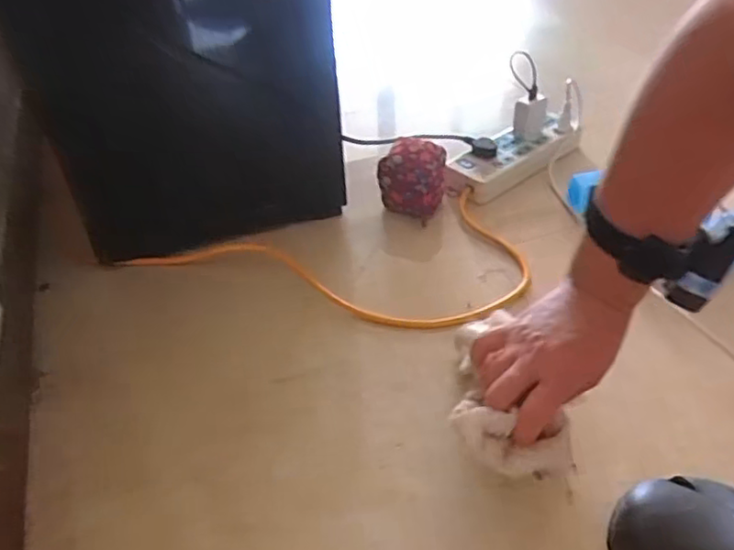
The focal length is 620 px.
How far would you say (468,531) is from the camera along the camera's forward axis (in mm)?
495

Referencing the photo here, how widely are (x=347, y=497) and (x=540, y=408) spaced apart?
182 mm

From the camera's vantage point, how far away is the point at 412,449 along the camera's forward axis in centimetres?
55.7

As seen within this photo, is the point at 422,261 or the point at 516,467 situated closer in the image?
the point at 516,467

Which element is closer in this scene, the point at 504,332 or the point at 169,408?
the point at 504,332

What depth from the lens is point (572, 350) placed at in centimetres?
45.2

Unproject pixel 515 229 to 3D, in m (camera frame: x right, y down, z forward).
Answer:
(0.187, -0.057, 0.787)

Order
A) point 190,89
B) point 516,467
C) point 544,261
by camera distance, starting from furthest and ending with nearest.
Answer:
point 190,89 → point 544,261 → point 516,467

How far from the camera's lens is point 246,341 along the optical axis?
0.677m

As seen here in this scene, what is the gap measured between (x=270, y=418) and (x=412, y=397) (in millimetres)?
139

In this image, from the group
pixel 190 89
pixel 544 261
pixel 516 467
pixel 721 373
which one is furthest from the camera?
pixel 190 89

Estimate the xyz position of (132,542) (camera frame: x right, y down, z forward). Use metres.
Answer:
(-0.192, 0.219, 0.510)

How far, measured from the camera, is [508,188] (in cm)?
83.7

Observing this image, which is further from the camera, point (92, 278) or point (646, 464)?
point (92, 278)

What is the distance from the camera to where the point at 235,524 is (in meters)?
0.511

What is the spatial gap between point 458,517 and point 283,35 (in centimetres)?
57.5

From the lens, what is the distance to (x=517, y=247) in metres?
0.751

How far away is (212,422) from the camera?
2.009ft

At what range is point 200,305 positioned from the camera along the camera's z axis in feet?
2.351

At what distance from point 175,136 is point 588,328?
63.4 cm

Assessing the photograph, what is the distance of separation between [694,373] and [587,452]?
140mm

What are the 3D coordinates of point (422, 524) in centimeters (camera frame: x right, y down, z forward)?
(4.5, 20.1, 50.0)

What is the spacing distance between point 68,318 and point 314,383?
31.9 centimetres
